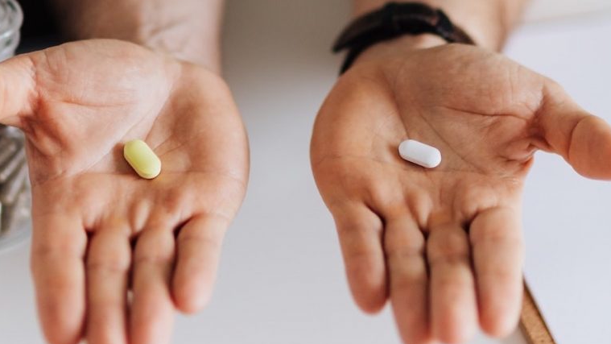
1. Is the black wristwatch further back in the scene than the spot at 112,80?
Yep
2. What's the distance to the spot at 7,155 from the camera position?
652 mm
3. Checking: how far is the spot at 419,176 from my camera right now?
626 mm
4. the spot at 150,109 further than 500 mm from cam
Yep
